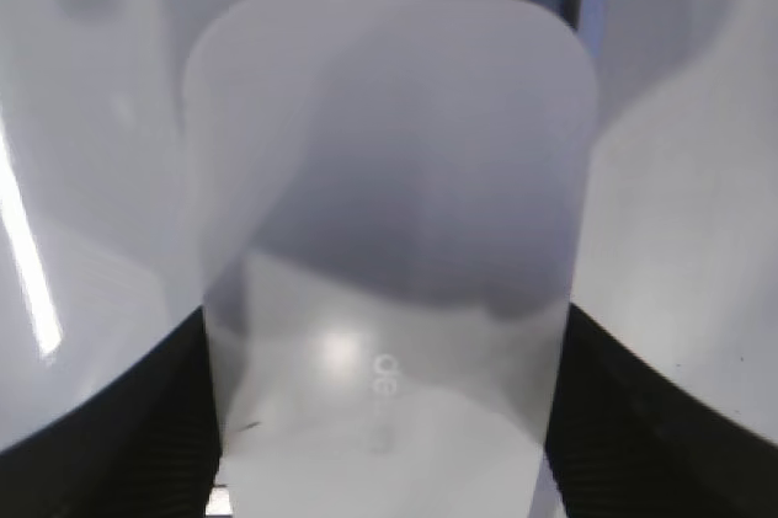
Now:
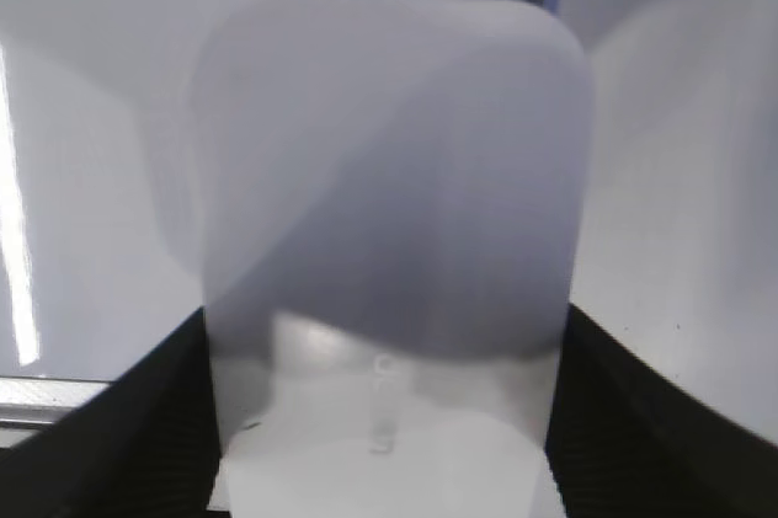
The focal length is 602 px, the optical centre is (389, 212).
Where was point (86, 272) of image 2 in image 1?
[2, 357]
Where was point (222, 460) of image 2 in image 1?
on the gripper
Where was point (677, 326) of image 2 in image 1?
[741, 358]
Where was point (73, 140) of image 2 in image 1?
out of view
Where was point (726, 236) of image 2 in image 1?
out of view
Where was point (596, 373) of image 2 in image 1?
on the gripper
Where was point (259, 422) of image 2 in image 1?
moved
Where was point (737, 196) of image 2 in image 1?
out of view
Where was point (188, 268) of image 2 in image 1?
[128, 344]
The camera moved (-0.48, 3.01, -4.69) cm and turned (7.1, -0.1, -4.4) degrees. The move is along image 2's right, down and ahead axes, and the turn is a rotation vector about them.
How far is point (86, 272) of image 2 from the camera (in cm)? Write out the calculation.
Same point in image 1: (2, 357)
Lens distortion: small
Corrected for the turn = (2, 357) rotated by (-7.1, 0.1, 4.4) degrees = (-23, 407)
Disparity in y = 407 - 272 = 135 px
Pixels from centre = 407 - 212 = 195 px
Depth = (focal length * move down - pixels from centre * move ahead) / disparity = (602 * 3.01 - 195 * (-4.69)) / 135 = (1812.02 - (-914.55)) / 135 = 2726.57 / 135 = 20.2 cm
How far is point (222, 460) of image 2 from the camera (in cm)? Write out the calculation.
Same point in image 1: it moves with the camera, so can't triangulate
Estimated depth ~ 11.1 cm
